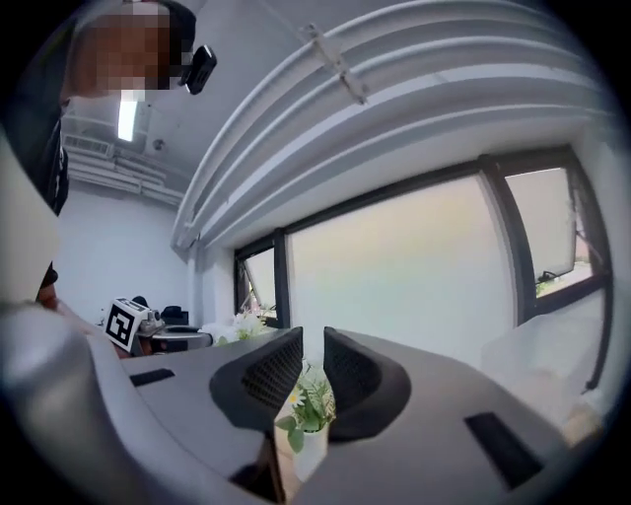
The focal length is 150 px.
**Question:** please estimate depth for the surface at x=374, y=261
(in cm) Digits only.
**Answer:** 91.7

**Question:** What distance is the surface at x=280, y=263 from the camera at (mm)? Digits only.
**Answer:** 1270

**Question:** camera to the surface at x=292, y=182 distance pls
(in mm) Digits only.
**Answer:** 952

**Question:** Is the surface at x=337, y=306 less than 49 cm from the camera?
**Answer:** Nope.

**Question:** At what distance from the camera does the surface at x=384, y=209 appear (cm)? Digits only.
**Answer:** 90.7

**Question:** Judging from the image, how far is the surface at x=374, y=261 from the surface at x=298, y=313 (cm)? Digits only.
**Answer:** 77.3

